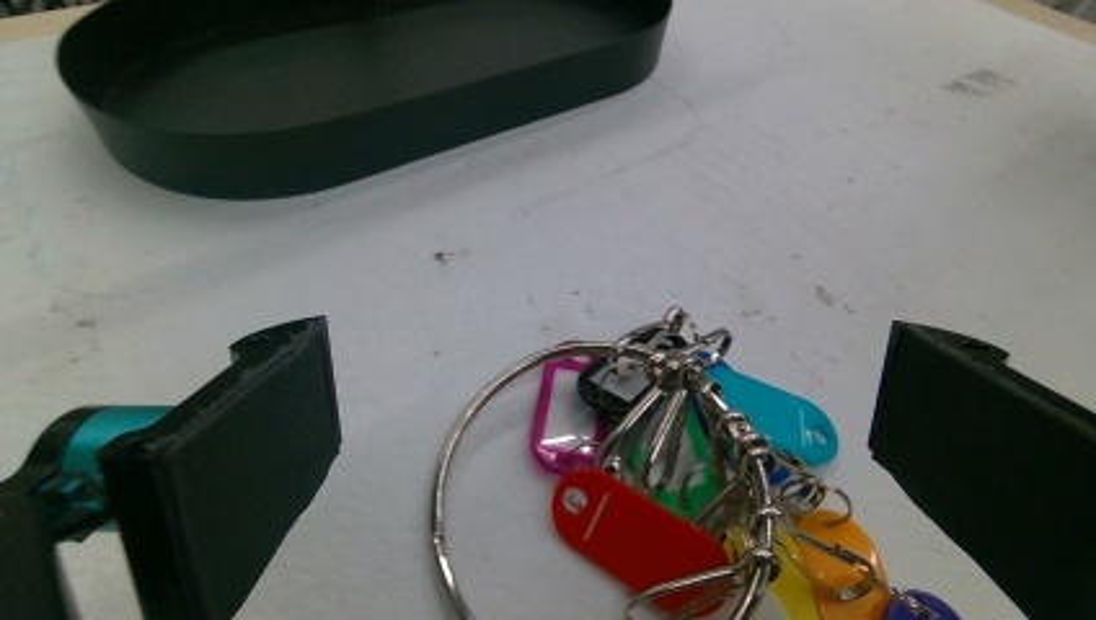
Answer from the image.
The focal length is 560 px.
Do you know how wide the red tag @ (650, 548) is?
Around 21 mm, I'd say.
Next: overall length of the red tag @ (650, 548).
It comes to about 39 mm.
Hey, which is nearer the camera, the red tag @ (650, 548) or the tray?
It's the red tag.
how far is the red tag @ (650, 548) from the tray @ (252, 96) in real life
Just about 262 mm.
